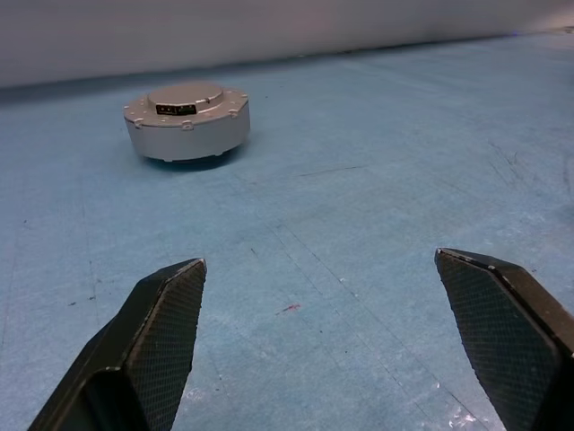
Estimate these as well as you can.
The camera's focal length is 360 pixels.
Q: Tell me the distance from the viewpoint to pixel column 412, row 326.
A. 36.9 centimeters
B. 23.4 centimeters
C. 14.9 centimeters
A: C
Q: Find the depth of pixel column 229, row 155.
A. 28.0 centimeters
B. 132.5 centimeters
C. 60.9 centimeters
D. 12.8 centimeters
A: A
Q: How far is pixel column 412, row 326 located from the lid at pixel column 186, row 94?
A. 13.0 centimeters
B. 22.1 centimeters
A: B
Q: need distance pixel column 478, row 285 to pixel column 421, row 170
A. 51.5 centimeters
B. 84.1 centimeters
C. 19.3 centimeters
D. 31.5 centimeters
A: C
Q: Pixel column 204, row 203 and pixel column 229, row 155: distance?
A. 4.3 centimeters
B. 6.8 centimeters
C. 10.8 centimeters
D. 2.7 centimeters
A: B
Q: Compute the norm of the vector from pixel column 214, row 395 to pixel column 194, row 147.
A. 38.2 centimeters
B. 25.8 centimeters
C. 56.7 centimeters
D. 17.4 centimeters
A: D
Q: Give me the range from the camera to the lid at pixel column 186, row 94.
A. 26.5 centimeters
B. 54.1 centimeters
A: A
